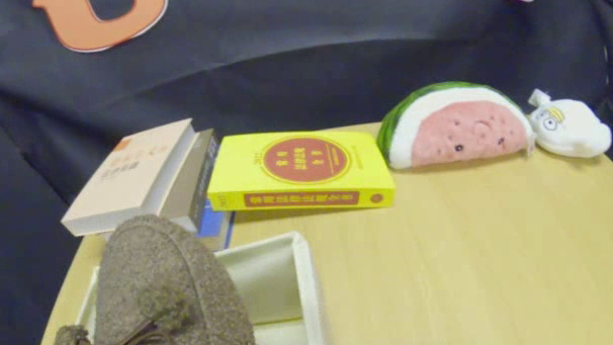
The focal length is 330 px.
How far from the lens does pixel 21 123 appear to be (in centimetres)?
66.2

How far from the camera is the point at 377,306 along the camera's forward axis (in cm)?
32.9

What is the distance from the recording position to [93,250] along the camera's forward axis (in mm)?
477

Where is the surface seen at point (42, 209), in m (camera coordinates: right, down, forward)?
(-0.752, 0.068, 0.716)

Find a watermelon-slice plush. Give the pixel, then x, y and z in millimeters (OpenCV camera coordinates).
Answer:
[455, 125], at (243, -101, 493)

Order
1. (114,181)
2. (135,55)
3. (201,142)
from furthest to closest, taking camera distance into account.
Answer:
(135,55) → (201,142) → (114,181)

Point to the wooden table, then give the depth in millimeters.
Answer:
(495,310), 300 millimeters

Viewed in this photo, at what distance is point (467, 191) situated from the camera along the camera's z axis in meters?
0.483

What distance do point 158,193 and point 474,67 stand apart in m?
0.830

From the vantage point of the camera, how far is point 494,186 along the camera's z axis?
0.487 meters

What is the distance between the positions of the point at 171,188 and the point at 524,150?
0.665 meters

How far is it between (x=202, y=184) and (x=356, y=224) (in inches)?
9.60

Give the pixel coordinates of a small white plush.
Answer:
(572, 127)

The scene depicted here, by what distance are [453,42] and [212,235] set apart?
0.771m

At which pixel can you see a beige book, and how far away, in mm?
[129,178], 451 mm

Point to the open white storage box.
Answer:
[316, 330]

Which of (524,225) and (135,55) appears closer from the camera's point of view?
(524,225)

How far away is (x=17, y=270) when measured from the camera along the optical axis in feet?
1.919

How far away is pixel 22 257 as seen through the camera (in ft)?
2.015

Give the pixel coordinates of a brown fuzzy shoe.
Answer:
(170, 321)

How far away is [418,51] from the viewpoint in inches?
28.57

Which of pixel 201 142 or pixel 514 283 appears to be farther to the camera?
pixel 201 142

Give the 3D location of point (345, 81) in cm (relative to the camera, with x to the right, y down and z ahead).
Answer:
(9.8, -25.8, 76.4)
